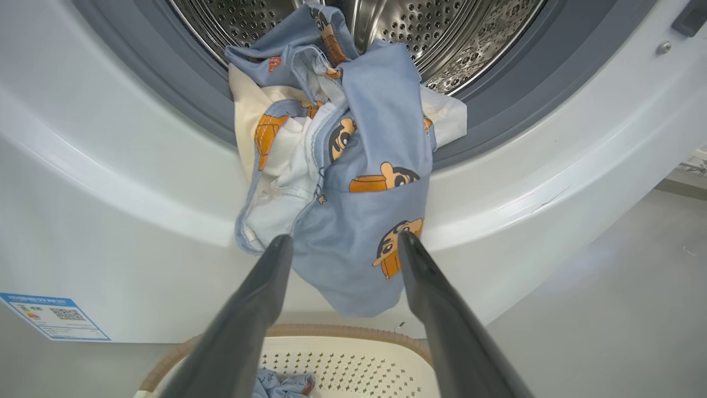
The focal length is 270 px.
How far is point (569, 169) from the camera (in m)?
0.223
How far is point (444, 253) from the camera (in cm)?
26.2
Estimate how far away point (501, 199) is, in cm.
24.2
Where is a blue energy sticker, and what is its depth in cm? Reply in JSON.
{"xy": [52, 314], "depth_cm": 25.2}
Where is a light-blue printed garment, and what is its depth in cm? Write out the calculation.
Location: (354, 183)
Edge pixels: (253, 165), (431, 155)
Span in pixels = √((431 − 253)² + (165 − 155)²) = 178 px
Real span ≈ 11.4 cm
Depth = focal length × real span / span in pixels = 270 × 11.4 / 178 = 17.3 cm
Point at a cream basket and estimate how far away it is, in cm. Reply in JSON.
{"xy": [343, 331], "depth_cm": 28.8}
